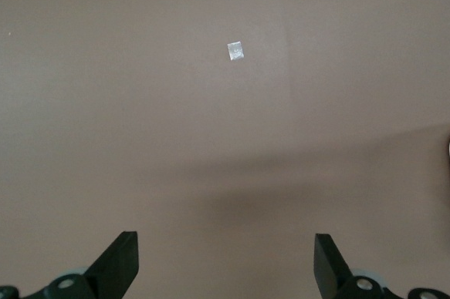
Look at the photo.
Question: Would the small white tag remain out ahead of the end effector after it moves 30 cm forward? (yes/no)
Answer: yes

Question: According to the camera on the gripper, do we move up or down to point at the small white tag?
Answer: up

